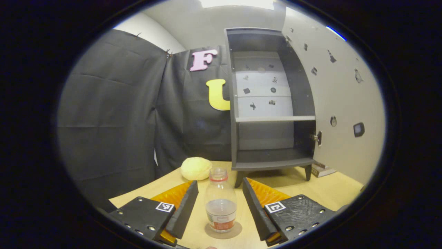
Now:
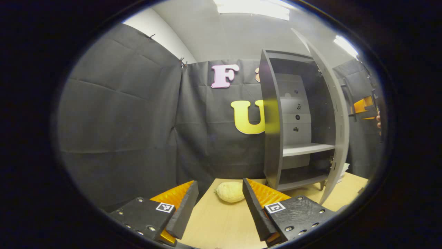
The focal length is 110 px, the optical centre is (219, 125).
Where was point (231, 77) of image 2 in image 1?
[209, 60]
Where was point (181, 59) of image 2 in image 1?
[166, 50]
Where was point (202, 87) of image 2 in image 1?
[182, 71]
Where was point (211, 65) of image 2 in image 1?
[192, 52]
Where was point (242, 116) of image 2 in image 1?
[217, 93]
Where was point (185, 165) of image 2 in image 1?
[166, 144]
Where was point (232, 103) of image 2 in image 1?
[207, 82]
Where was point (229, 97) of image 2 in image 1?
[205, 77]
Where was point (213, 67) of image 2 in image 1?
[193, 53]
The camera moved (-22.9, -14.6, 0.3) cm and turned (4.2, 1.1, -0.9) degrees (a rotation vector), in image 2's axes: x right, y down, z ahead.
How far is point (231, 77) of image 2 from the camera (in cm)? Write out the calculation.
Same point in image 1: (209, 60)
Lens distortion: too large to triangulate
Depth by eye ~ 98.0 cm
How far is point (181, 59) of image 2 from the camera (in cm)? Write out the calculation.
Same point in image 1: (166, 50)
Lens distortion: too large to triangulate
Depth by eye ~ 107.3 cm
